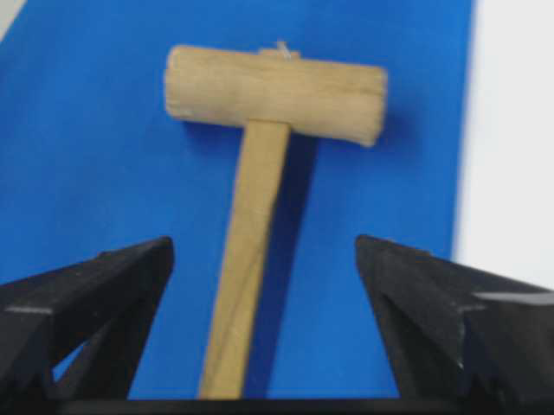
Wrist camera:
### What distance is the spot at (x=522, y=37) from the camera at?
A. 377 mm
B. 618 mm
A

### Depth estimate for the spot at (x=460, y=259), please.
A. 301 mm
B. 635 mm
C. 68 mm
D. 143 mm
A

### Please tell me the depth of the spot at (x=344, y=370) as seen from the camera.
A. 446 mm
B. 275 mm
B

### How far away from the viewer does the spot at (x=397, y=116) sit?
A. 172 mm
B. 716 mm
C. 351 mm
C

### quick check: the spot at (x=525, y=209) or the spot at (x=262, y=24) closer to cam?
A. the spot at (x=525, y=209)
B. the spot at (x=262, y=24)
A

